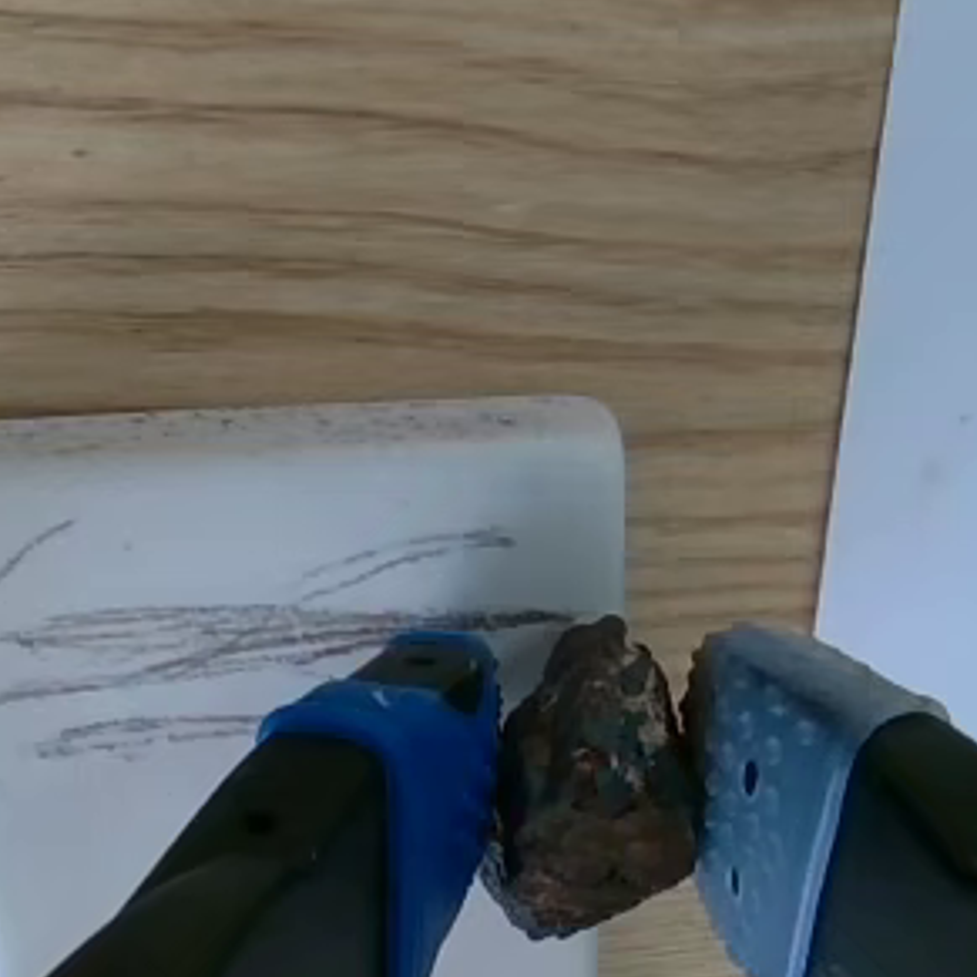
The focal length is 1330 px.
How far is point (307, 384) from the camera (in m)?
0.12
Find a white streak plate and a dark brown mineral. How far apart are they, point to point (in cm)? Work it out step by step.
White streak plate: at (112, 696), depth ≈ 11.5 cm
Dark brown mineral: at (589, 777), depth ≈ 12.6 cm
Gap in the image plane ≈ 4.3 cm
Depth gap = 12.6 - 11.5 = 1.1 cm
Total distance = sqrt(gap in the image plane^2 + depth gap^2) = sqrt(4.3^2 + 1.1^2) = 4.4 cm
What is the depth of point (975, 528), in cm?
13.7
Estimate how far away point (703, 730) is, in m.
0.13
